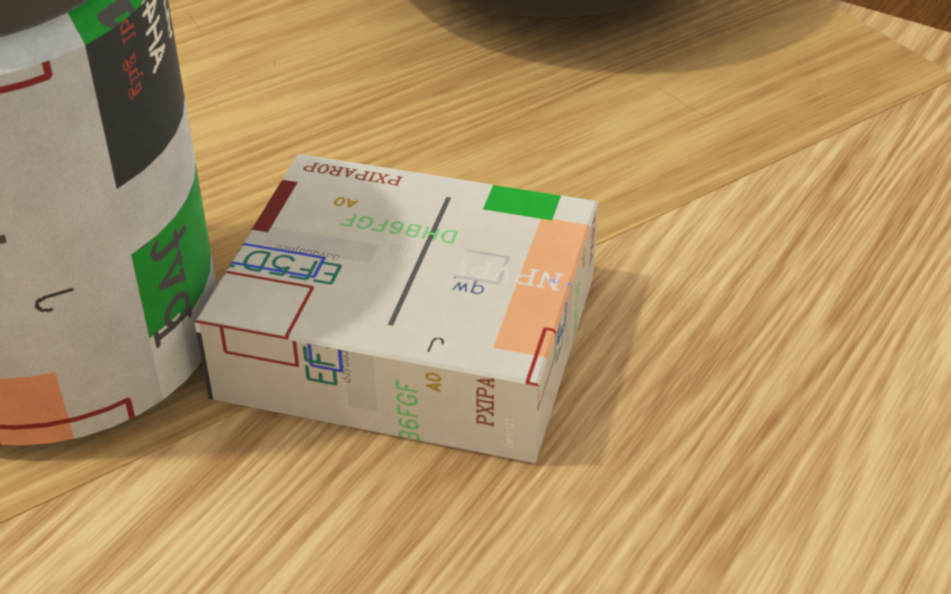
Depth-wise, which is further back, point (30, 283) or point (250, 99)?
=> Point (250, 99)
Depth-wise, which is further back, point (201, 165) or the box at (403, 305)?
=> Point (201, 165)
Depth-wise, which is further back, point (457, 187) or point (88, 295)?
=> Point (457, 187)
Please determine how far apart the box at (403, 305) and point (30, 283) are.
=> ~0.09 metres
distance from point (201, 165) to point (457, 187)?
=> ~0.10 metres
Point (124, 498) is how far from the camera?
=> ~0.35 metres
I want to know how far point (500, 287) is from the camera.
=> ~0.36 metres
